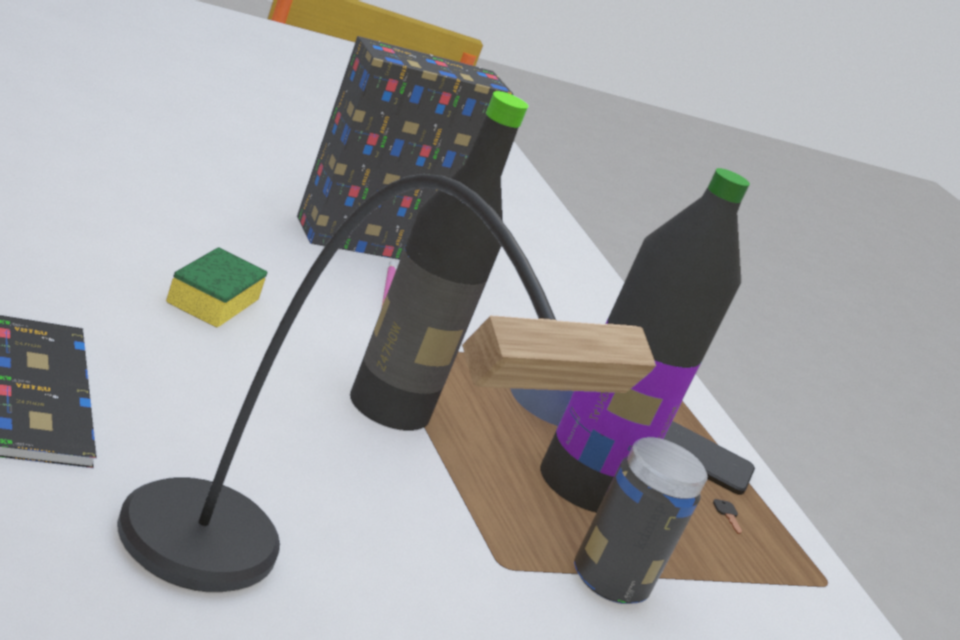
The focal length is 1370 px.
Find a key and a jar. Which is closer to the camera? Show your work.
Key: at (727, 512), depth ~ 127.0 cm
Jar: at (640, 521), depth ~ 104.2 cm
Depths: 104.2 < 127.0
Closer: jar
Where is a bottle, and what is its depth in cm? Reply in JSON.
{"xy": [437, 285], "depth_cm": 112.9}
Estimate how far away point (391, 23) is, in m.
2.684
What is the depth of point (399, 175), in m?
1.456
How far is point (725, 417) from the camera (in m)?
1.462
